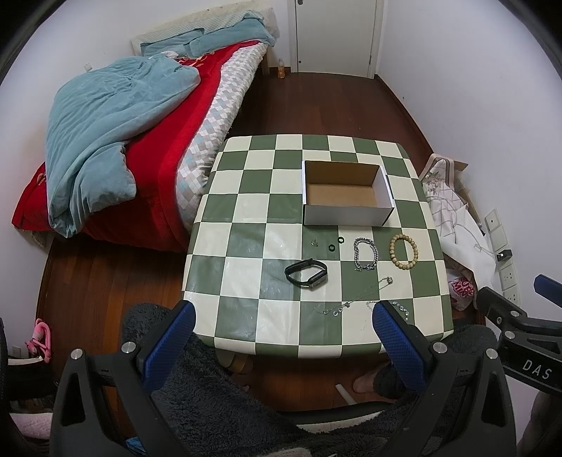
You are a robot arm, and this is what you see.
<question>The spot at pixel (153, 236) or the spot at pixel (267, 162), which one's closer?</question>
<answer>the spot at pixel (267, 162)</answer>
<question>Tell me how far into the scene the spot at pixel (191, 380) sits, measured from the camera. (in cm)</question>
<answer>24.7 cm</answer>
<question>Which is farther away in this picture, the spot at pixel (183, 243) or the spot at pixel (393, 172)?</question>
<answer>the spot at pixel (183, 243)</answer>
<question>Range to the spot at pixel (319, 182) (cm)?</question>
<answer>49.5 cm</answer>
